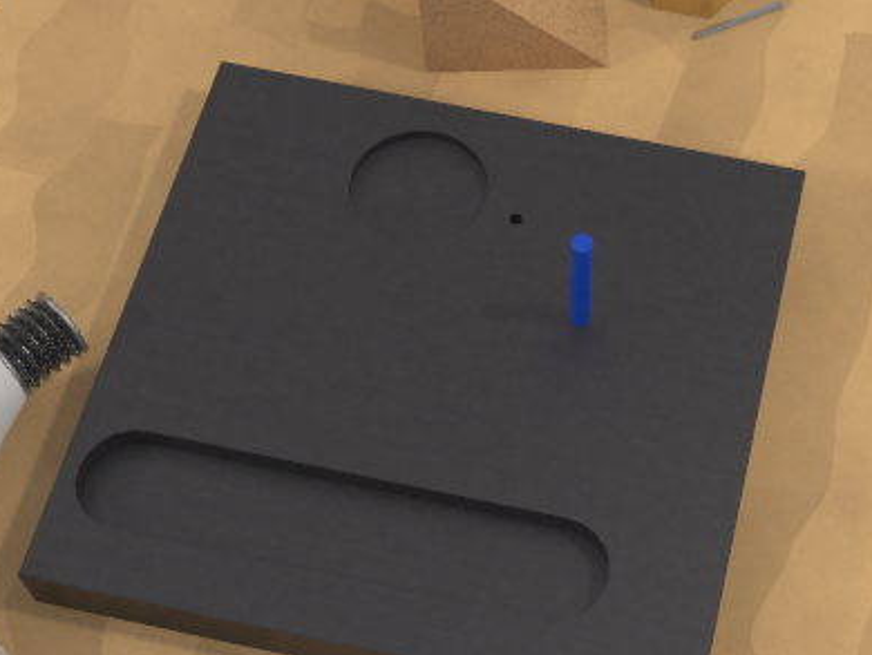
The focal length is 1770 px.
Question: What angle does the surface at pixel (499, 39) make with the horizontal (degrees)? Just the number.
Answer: 90

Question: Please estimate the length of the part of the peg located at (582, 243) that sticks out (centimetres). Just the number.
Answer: 4.6

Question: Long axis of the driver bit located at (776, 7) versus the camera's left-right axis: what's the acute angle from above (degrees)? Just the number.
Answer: 23

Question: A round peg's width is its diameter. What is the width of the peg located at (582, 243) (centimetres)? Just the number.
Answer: 0.7

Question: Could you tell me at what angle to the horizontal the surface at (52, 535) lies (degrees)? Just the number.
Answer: 0

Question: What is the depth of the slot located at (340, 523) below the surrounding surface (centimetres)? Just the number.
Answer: 1.0

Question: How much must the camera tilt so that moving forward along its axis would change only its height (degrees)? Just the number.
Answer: 31

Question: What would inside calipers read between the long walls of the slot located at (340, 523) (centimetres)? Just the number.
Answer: 3.6

